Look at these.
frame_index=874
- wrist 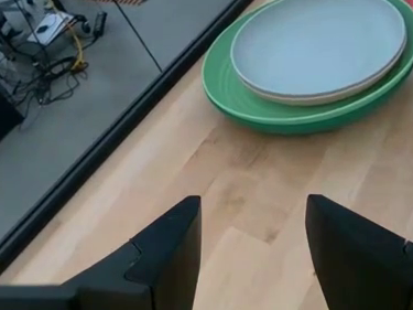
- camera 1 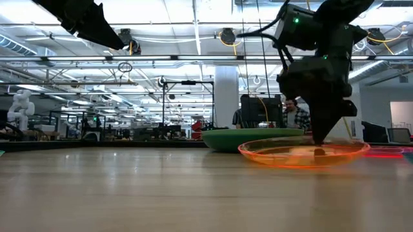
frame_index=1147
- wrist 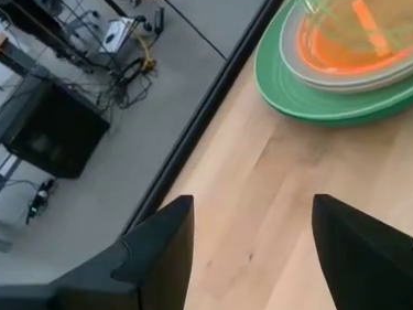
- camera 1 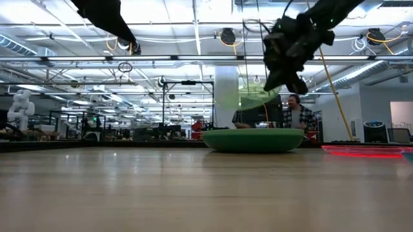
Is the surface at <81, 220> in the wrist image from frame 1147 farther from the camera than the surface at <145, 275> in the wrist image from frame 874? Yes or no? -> Yes.
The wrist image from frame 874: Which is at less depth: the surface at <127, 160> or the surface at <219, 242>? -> The surface at <219, 242>.
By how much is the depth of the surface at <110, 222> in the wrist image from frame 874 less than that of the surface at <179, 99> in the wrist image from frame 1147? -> 1910 mm.
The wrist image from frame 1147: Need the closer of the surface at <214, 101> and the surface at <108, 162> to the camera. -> The surface at <214, 101>.
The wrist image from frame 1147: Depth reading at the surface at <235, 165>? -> 447 mm.
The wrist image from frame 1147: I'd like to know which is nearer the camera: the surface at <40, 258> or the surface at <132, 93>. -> The surface at <40, 258>.
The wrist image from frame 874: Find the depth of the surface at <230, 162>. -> 405 mm.
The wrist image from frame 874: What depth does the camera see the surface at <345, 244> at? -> 78 mm.
